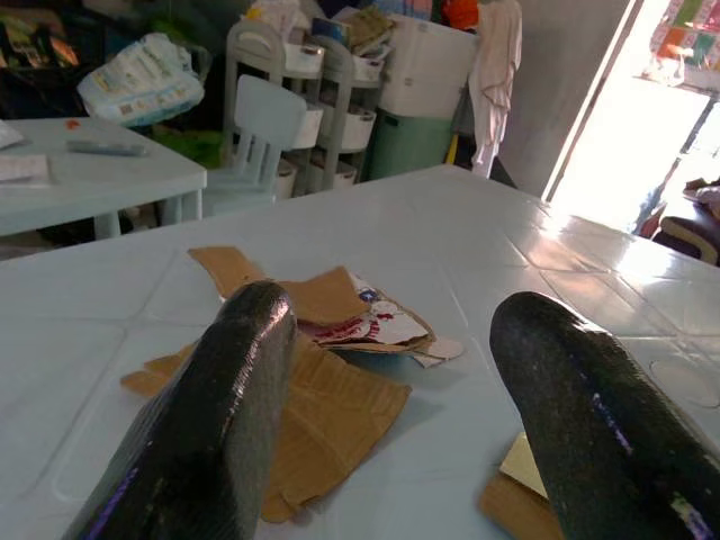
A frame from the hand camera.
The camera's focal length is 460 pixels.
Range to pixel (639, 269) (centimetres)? 53 centimetres.
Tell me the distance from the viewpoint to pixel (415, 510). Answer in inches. 8 inches.
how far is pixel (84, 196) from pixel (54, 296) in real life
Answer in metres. 0.78 metres.
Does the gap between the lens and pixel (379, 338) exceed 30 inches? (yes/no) No.
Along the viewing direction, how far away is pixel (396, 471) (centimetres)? 21 centimetres.
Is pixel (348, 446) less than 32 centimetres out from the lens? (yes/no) Yes.
